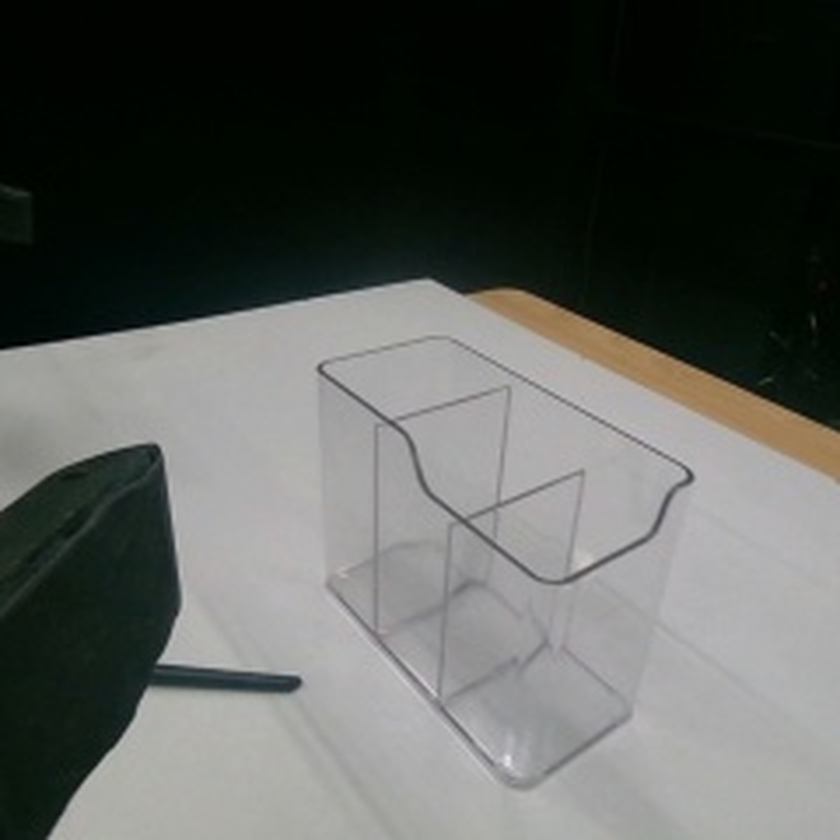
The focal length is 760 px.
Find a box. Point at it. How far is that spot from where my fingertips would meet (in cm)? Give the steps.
Where the fingertips would meet: at (520, 464), depth ≈ 11.2 cm
Box: at (540, 621), depth ≈ 20.8 cm
Ahead = object depth − fingertip depth = 20.8 − 11.2 = 9.6 cm
Right of the fingertips ≈ 1.3 cm
Down from the fingertips ≈ 4.8 cm
Straight-line distance = √(ahead² + right² + down²) = √(9.6² + 1.3² + 4.8²) = 10.8 cm
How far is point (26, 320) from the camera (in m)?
1.002
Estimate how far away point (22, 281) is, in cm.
97.8
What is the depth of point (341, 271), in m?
1.268
